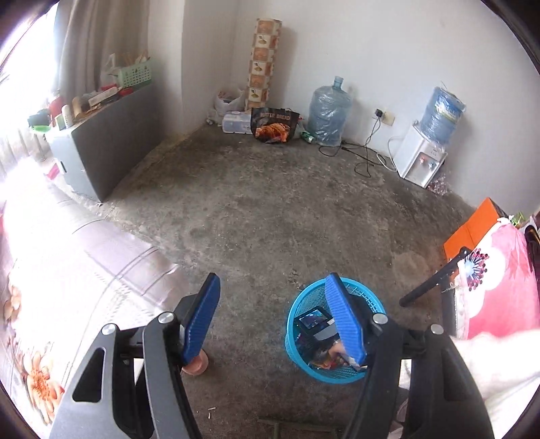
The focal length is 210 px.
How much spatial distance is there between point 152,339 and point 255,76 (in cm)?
141.3

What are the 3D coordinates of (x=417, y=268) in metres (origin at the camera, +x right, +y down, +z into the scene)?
(0.683, 0.195, 0.777)

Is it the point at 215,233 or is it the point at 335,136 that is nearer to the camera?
the point at 215,233

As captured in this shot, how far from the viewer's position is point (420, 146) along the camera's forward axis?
38.54 inches

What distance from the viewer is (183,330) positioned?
7.1 cm

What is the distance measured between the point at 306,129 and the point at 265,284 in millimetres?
1063

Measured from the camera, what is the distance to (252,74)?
3.478ft

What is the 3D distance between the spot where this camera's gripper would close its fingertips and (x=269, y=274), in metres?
0.57

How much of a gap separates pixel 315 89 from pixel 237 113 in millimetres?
569

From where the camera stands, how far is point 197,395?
408mm

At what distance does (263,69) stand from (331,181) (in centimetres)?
82.7

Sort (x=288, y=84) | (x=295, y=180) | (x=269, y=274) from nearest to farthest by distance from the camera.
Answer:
(x=269, y=274) → (x=295, y=180) → (x=288, y=84)

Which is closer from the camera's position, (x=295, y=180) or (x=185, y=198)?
(x=185, y=198)

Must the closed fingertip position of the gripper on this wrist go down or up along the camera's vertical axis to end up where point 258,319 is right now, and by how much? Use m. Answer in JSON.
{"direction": "down", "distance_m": 0.244}

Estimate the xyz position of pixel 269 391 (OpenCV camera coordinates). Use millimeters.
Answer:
(-4, 462, 450)

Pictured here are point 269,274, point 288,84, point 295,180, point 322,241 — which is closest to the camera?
point 269,274

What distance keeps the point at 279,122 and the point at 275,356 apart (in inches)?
44.04

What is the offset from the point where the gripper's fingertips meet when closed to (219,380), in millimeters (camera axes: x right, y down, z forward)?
(-144, 391, 321)

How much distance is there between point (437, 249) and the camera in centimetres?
87.2

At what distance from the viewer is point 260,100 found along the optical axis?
1.19 metres

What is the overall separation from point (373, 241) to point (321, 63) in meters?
1.16

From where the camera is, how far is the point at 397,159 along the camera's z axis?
1.24 m

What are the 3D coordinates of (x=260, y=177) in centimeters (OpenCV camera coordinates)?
(-4.9, -23.7, 97.9)

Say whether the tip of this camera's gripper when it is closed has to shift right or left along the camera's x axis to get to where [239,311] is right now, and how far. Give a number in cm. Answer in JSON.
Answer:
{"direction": "left", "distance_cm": 9.5}

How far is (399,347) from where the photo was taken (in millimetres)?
57

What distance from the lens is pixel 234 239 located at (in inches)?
29.51
